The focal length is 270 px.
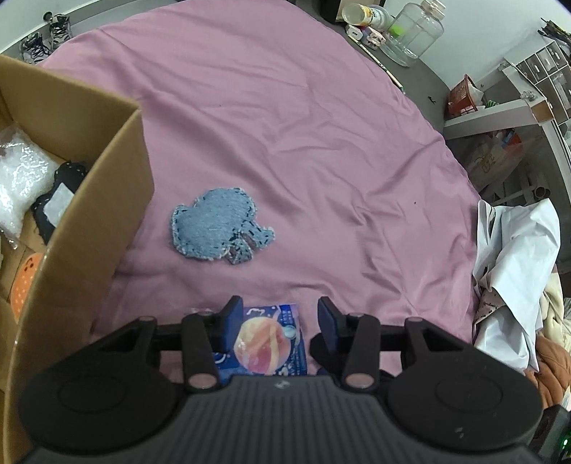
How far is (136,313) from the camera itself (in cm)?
14.9

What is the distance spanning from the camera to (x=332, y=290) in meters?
0.211

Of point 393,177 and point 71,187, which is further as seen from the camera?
point 393,177

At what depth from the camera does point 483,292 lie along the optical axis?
0.324 meters

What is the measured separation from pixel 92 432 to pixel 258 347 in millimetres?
126

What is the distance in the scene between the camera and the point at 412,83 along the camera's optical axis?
0.539 m

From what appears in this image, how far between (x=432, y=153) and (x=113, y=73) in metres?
0.417

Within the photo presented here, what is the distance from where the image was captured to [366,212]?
257 mm

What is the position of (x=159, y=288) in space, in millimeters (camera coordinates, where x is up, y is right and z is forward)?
(-37, -82, 159)

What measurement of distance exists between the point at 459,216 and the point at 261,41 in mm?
366

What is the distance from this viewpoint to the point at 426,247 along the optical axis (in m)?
0.288

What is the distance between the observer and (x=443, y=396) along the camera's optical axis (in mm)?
48

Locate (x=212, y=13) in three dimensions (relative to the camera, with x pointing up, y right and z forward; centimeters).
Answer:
(29.1, -9.6, 25.9)

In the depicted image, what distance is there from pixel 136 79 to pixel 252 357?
240 millimetres

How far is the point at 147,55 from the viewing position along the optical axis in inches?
7.92

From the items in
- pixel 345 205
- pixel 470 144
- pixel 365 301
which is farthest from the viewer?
pixel 470 144

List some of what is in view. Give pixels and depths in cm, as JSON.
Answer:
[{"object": "pink-sheeted bed", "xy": [284, 117], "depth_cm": 25.4}]

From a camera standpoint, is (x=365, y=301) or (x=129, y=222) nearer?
(x=129, y=222)
